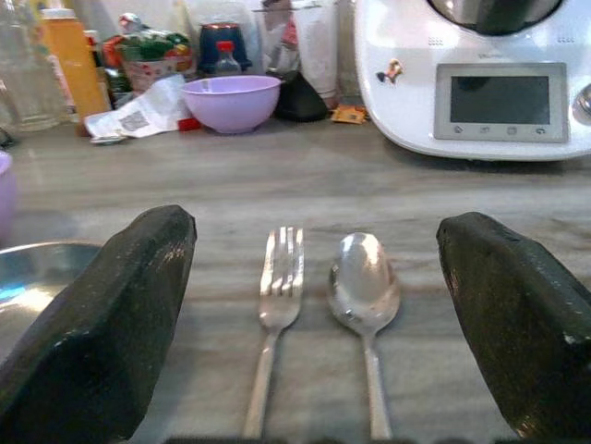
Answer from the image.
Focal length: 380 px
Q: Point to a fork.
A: (277,306)
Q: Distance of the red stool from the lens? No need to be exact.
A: I can't tell, because I don't see any red stool.
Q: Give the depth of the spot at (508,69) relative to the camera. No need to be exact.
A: 38 cm.
